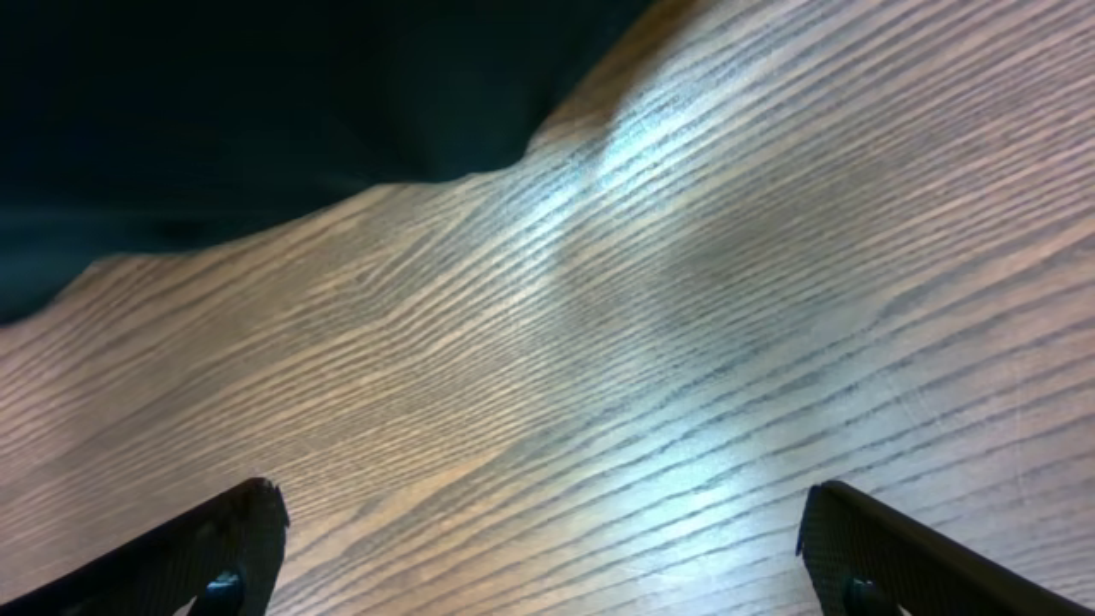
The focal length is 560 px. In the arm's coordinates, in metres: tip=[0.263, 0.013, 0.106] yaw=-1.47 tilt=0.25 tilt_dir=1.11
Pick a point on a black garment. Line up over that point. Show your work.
Black garment: at (408, 94)
Where the gripper would land: (613, 310)
Offset right in the picture ≈ -0.076 m
Offset up in the picture ≈ 0.076 m
Picture right, in the arm's axes = (cos(yaw), sin(yaw)) = (cos(-1.47), sin(-1.47)) = (0.101, -0.995)
Picture up, in the arm's axes = (-sin(yaw), cos(yaw)) = (0.995, 0.101)
Move = offset right × picture right + offset up × picture up = -0.076 × (0.101, -0.995) + 0.076 × (0.995, 0.101) = (0.068, 0.083) m
Goal = tip + move = (0.263, 0.013) + (0.068, 0.083) = (0.331, 0.096) m
Length of the move = √(0.068² + 0.083²) = 0.107 m
Lined up to begin with (within 0.02 m)? 0.107 ≥ 0.02, so no
